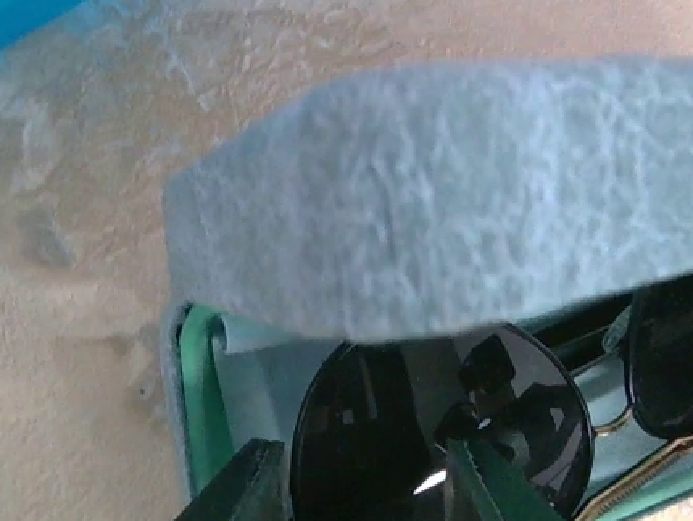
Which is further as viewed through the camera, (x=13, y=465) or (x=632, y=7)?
(x=632, y=7)

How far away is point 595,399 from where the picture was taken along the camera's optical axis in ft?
0.420

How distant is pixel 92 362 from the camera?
0.351 feet

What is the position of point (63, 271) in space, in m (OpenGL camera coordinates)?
(-0.047, -0.002, -0.106)

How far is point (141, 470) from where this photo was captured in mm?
110

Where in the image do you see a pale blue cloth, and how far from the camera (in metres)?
(255, 386), 0.105 metres

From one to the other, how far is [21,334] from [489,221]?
90 millimetres

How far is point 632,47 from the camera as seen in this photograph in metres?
0.163

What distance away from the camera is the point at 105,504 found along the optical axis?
10.7 cm

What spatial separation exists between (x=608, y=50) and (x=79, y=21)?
12.5 centimetres

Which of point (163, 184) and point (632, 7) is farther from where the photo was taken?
point (632, 7)

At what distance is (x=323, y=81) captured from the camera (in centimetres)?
12.6

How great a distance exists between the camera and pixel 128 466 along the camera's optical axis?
109 millimetres

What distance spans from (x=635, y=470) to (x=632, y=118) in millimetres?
111

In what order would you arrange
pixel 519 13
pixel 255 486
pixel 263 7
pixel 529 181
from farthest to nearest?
pixel 519 13
pixel 263 7
pixel 255 486
pixel 529 181

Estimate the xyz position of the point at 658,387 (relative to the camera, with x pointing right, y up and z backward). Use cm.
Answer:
(6.5, -2.6, -12.9)

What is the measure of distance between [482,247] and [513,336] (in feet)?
0.247

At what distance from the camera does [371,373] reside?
0.324ft
